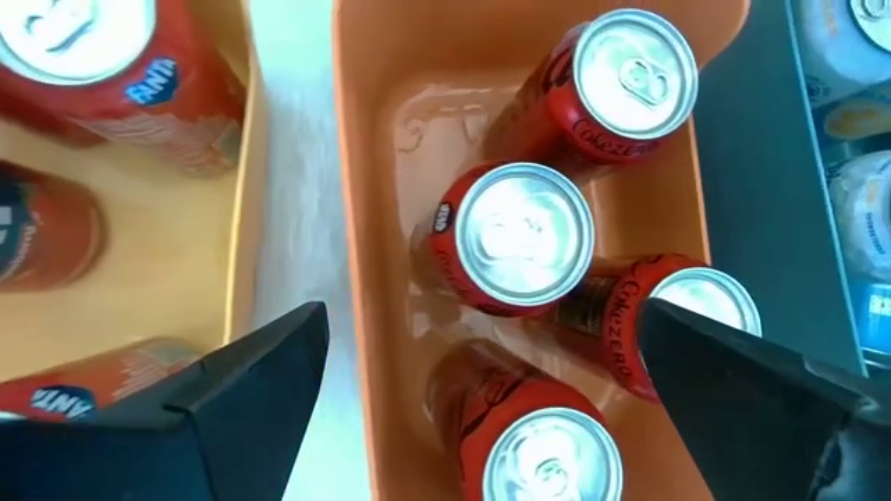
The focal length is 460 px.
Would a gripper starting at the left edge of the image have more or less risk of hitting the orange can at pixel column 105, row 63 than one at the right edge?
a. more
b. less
a
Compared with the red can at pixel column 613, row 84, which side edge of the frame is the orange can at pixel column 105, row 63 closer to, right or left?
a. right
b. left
b
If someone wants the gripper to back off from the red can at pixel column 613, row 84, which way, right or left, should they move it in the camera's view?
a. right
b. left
b
